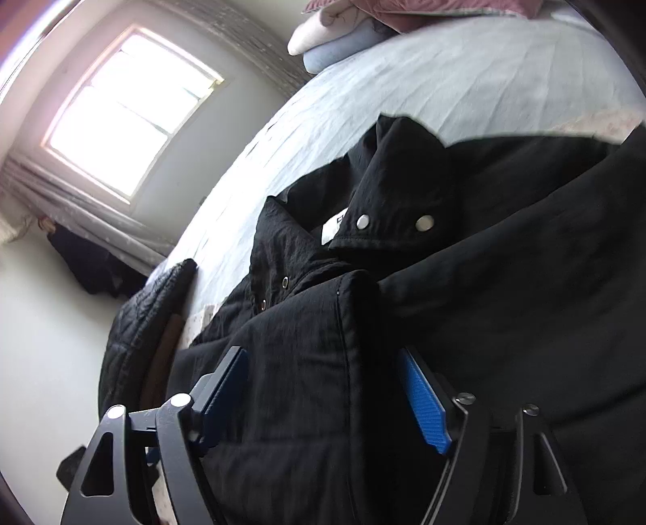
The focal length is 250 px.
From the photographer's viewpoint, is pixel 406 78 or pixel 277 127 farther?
pixel 277 127

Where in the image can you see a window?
(129, 113)

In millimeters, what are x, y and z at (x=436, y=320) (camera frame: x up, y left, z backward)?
(-21, -61, -123)

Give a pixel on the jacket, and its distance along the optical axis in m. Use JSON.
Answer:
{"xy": [504, 282], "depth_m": 0.104}

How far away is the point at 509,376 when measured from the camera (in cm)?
8.4

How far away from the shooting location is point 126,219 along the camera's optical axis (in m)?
1.412

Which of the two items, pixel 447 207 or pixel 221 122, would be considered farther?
pixel 221 122

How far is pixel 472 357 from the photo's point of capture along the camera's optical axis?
10.3 centimetres

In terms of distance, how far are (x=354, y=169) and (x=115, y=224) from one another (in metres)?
1.930

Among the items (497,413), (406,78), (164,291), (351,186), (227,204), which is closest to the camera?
(497,413)

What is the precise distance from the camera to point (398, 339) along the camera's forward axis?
133 millimetres

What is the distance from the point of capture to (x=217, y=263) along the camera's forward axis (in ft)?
1.647

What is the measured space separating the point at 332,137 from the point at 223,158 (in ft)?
5.943

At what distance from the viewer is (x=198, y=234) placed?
2.575 ft

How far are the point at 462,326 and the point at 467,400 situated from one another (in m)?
0.054

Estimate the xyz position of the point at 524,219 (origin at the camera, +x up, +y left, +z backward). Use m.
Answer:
(0.035, -0.114, -0.104)

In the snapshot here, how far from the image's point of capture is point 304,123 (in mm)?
607

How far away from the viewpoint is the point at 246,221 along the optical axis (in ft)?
1.636

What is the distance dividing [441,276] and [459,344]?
3.9 centimetres
